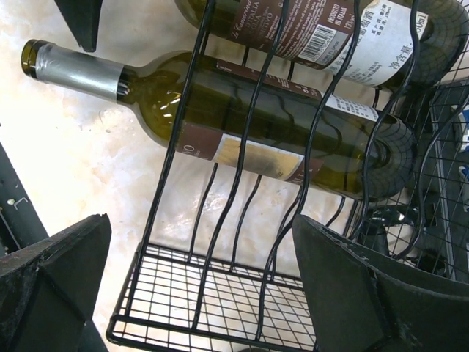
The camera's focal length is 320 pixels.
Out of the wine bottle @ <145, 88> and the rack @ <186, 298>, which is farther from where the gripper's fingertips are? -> rack
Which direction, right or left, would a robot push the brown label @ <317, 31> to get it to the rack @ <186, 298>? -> left
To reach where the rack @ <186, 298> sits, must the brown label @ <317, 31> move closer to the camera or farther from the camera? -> farther
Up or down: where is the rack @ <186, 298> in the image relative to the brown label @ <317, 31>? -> down
